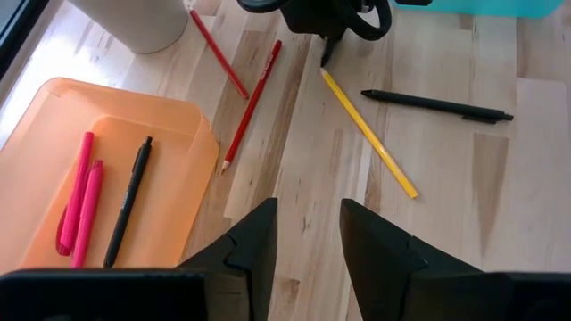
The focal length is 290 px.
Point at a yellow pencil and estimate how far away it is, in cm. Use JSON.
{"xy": [399, 175], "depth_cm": 27.7}
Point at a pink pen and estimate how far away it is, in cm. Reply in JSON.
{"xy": [76, 197], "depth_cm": 30.6}
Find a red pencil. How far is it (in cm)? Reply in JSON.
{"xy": [246, 117], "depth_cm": 31.8}
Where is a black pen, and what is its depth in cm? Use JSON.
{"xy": [144, 152], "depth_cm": 31.6}
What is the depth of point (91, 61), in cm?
37.9
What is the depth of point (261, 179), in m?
0.296
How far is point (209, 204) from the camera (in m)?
0.296
